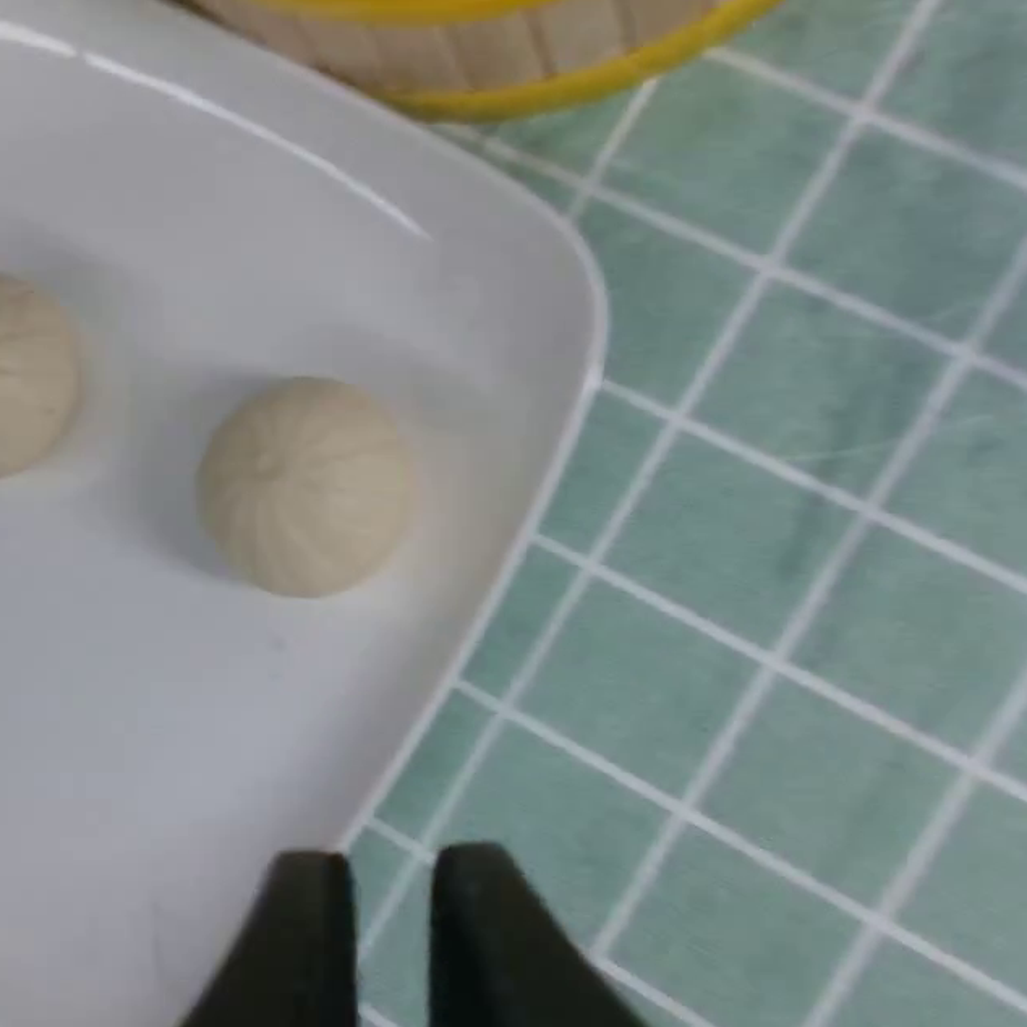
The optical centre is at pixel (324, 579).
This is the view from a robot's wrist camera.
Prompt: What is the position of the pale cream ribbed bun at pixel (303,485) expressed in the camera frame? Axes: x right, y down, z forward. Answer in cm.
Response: -0.5, -2.2, 34.6

